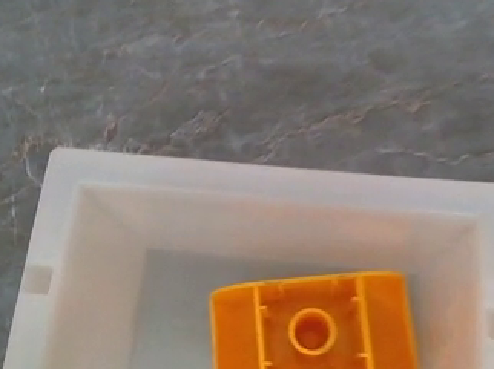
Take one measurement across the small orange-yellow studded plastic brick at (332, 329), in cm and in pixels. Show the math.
True size: about 6.1 cm
Opposite edges: (213, 340), (411, 322)
Apparent size = sqrt((411 - 213)^2 + (340 - 322)^2) = 199 px
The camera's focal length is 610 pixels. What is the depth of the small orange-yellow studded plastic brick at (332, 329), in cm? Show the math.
Depth = focal length * true size / apparent size = 610 * 6.1 / 199 = 18.7 cm
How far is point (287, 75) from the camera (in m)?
0.248
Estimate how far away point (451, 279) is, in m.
0.162
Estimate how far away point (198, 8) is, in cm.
25.9
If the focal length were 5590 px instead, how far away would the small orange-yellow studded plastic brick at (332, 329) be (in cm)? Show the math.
Depth = focal length * true size / apparent size = 5590 * 6.1 / 199 = 171.4 cm
